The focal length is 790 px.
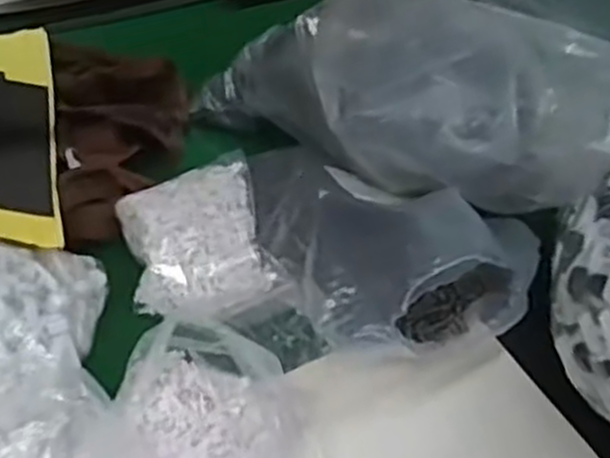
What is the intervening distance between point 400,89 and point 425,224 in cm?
10.1

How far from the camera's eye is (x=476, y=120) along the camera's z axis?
0.479 m

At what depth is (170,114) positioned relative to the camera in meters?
0.640

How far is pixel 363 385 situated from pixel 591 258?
0.152 m

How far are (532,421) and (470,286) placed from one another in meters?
0.090

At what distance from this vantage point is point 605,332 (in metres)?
0.380

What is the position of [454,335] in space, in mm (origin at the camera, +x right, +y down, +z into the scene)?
(91, 62, 492)

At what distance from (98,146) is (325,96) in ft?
0.573

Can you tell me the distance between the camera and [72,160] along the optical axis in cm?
54.1

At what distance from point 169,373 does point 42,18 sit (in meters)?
0.419

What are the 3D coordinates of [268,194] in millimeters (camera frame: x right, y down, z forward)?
(-25, -25, 536)

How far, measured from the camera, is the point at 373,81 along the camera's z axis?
1.507 ft

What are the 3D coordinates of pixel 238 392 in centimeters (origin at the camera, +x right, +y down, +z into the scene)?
(-3.6, 8.7, 44.6)

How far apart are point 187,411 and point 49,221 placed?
0.143 meters

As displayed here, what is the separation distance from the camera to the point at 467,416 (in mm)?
480

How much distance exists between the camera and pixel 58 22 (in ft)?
2.399

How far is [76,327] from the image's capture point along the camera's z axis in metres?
0.465

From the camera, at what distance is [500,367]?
50.3 centimetres
